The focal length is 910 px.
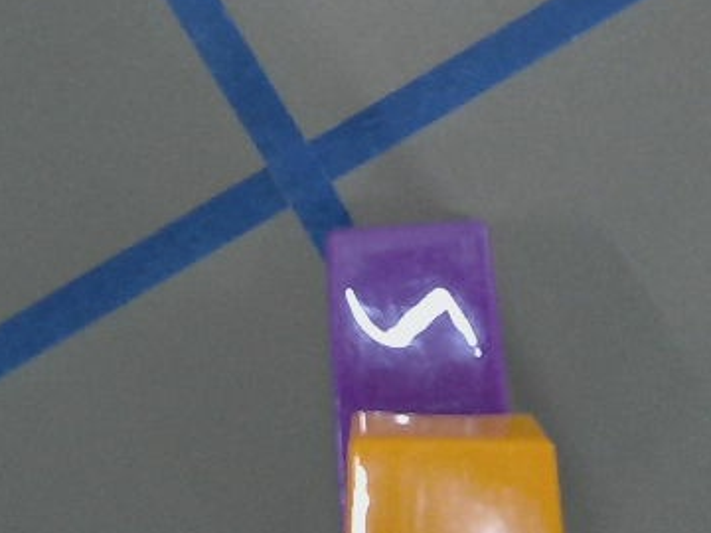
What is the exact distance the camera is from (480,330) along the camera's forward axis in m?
0.170

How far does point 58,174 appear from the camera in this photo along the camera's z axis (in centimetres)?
19.5

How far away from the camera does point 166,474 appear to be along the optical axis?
7.83 inches

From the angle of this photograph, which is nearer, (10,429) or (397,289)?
(397,289)

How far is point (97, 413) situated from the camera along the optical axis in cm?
19.8

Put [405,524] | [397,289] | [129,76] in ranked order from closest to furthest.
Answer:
[405,524]
[397,289]
[129,76]

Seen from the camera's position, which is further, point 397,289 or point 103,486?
point 103,486

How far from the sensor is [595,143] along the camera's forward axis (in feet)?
0.624

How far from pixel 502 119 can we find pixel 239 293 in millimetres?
67

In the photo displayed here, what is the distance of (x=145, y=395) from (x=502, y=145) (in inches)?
3.65

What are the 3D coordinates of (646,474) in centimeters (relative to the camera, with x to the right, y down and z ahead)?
(6.1, 4.4, 19.5)

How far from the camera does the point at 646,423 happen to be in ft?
0.638

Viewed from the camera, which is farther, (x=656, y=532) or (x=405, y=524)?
(x=656, y=532)

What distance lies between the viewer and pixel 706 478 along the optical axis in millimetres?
195

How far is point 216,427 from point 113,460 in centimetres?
2.3

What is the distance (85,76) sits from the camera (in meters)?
0.193

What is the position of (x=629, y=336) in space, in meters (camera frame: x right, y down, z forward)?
(0.058, 0.015, 0.193)

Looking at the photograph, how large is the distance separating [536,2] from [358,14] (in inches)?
1.48

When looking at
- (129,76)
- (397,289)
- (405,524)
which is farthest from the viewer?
(129,76)

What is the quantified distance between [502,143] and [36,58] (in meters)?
0.101

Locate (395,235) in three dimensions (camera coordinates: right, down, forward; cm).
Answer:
(0.8, -0.6, 17.3)

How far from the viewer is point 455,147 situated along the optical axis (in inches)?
7.53

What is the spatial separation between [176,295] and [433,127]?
0.065 m
